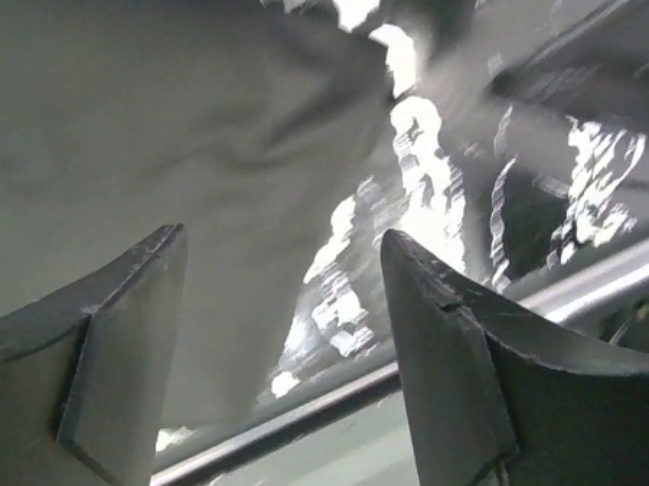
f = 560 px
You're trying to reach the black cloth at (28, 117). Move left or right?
Left.

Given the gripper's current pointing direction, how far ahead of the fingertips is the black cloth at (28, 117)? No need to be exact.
7cm.

